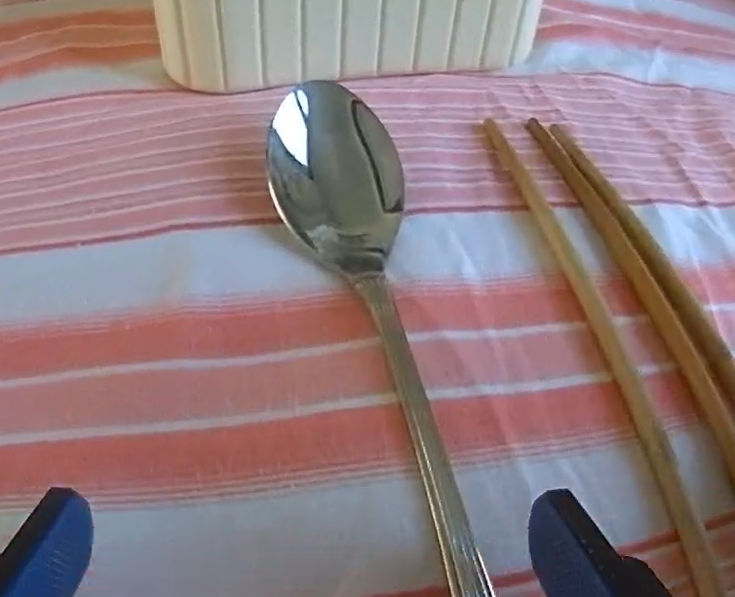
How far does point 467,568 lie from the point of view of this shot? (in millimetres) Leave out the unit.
118
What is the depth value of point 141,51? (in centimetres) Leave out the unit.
23
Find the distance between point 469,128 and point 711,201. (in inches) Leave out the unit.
4
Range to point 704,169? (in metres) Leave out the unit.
0.22
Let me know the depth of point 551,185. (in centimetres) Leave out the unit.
20
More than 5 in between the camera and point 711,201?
yes
